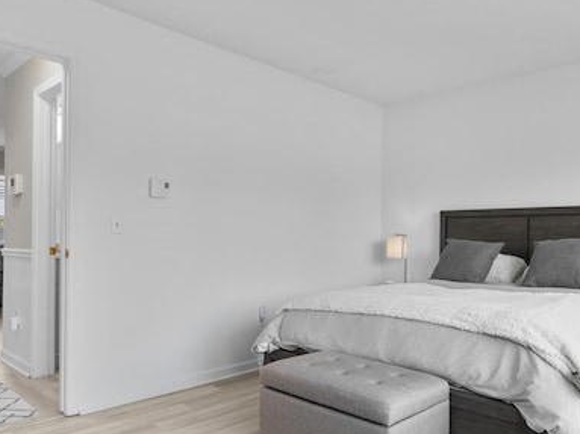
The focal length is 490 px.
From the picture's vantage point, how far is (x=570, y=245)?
335cm

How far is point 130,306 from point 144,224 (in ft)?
1.74

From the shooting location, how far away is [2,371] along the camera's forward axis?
394 centimetres

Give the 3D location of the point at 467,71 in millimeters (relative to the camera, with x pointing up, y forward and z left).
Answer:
(1210, 4086, -1486)

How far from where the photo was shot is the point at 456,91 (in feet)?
14.9

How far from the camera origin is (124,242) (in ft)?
10.5

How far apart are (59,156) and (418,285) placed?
285 centimetres

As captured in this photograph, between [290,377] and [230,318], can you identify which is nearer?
[290,377]

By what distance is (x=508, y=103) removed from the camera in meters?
4.18

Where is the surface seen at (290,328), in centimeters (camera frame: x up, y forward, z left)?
(-64, 281, 0)

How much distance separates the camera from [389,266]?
5.04 metres

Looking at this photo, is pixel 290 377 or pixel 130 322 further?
pixel 130 322

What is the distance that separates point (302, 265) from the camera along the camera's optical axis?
4332 mm

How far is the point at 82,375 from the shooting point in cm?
301

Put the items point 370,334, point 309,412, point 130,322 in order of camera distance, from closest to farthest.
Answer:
point 309,412, point 370,334, point 130,322

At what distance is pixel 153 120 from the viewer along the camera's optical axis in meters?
3.37

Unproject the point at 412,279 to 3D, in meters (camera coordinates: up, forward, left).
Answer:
(-0.62, 4.80, -1.23)

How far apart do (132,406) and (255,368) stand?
1.06 m

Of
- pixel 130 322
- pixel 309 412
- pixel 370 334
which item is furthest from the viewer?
pixel 130 322

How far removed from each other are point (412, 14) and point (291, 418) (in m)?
2.47

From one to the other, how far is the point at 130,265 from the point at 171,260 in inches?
11.3

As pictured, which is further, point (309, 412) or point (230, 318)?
point (230, 318)

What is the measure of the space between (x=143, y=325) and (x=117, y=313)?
0.20 metres
